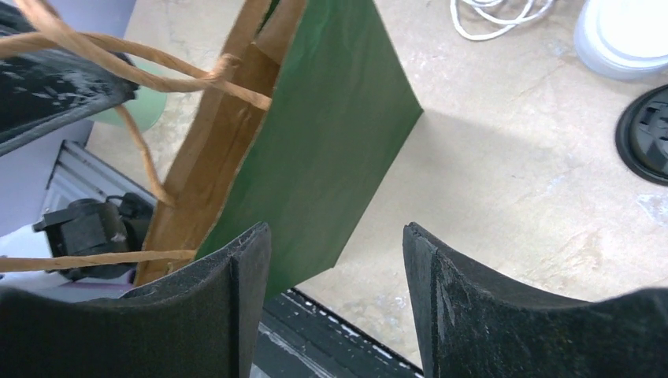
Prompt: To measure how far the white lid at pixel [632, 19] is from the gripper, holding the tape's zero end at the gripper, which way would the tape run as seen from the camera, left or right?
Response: right

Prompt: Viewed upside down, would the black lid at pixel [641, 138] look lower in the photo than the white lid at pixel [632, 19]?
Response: no

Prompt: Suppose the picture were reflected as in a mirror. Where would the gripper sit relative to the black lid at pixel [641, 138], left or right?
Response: right

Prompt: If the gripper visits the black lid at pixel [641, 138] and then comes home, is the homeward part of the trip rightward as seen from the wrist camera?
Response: no

